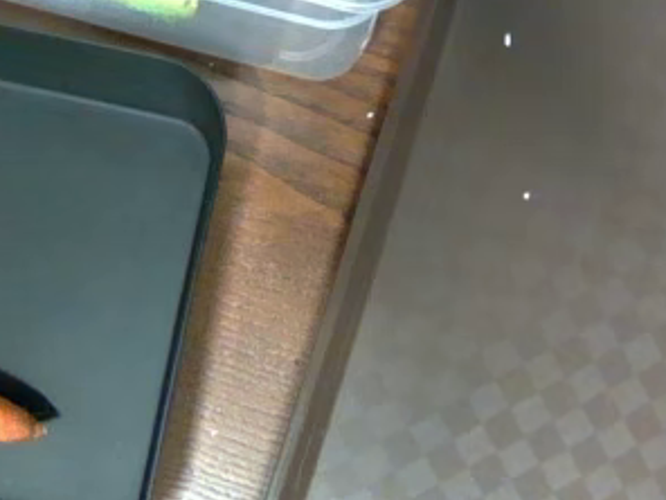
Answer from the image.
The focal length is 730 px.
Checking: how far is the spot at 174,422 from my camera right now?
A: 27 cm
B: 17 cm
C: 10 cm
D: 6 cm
A

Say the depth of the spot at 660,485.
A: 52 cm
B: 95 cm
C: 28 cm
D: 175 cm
C

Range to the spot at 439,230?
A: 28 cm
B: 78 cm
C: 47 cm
A

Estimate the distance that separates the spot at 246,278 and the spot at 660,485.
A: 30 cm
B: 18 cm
B

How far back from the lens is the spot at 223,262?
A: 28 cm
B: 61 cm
A

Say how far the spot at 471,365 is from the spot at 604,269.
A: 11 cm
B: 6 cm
B

